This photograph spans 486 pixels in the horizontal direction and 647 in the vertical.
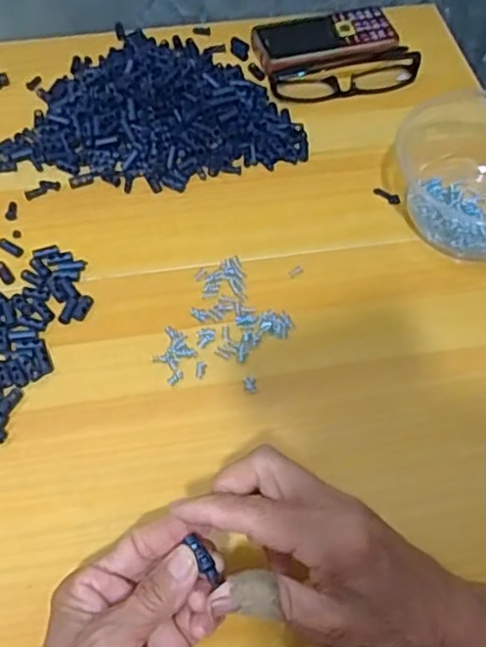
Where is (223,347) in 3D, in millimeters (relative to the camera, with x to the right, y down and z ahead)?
(-13, 17, 441)

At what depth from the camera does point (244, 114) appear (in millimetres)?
562

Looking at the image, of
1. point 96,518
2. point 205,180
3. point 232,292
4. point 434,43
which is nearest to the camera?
point 96,518

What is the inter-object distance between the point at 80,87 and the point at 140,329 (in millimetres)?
249

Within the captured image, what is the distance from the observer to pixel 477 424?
413mm

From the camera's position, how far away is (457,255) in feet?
1.620

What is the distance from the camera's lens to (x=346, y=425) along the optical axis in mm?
415

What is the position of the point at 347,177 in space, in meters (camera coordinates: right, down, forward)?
(0.083, -0.115, 0.546)

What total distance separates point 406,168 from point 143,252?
202mm

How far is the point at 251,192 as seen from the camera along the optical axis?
1.750 ft

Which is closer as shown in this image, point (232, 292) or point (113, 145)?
point (232, 292)

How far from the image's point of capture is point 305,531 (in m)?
0.277

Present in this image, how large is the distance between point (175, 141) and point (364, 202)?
156 millimetres

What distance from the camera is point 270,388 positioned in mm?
426

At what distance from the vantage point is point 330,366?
0.437m

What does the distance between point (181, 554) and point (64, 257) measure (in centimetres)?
26.2

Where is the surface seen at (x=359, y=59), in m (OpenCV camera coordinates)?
(0.103, -0.233, 0.618)

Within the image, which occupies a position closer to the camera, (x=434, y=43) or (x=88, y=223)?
(x=88, y=223)

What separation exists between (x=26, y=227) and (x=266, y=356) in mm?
210

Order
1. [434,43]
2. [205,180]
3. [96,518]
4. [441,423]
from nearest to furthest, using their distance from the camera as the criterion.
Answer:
1. [96,518]
2. [441,423]
3. [205,180]
4. [434,43]

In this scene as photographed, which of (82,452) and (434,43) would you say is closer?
(82,452)

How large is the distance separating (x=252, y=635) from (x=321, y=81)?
1.528 ft

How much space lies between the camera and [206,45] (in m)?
0.644
